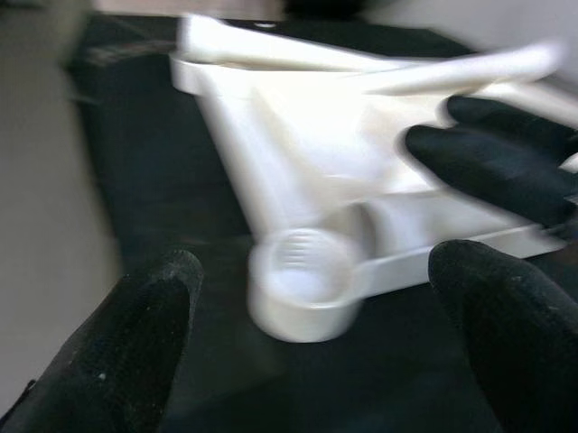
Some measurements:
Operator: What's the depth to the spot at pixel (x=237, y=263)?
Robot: around 211 mm
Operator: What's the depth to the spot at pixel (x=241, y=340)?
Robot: around 180 mm
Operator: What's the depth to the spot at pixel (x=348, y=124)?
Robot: around 346 mm
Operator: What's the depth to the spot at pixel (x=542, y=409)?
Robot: around 62 mm
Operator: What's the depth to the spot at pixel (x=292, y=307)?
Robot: around 163 mm
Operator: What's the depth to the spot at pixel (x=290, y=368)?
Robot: around 176 mm
